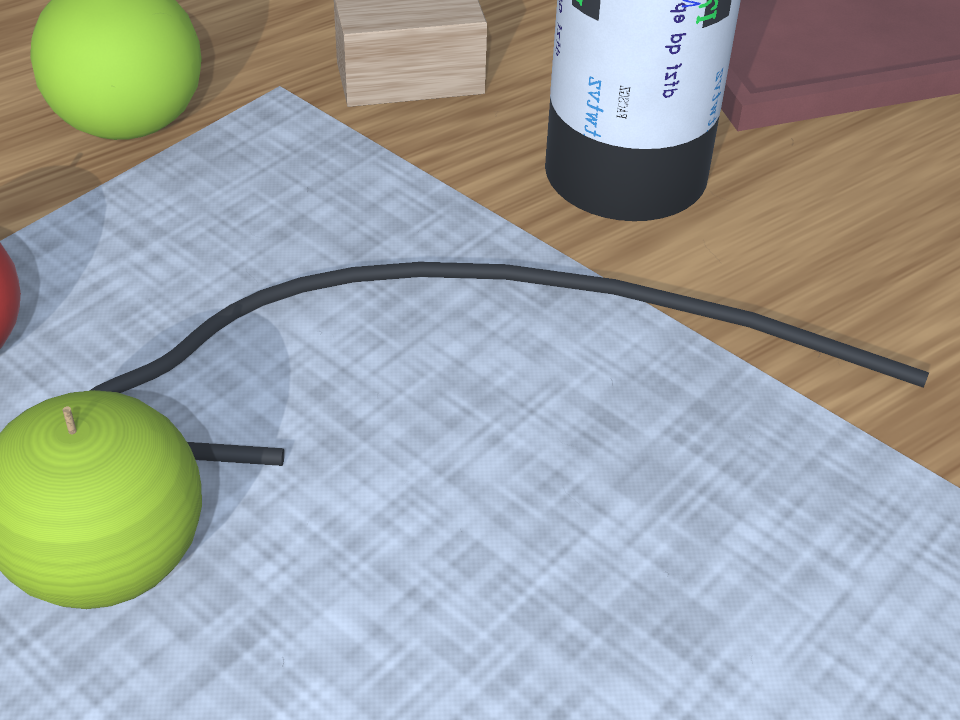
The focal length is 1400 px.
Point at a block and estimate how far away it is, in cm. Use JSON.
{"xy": [409, 49], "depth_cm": 66.4}
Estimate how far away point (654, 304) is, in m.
0.586
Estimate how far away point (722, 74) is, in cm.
59.3
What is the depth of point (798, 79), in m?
0.703
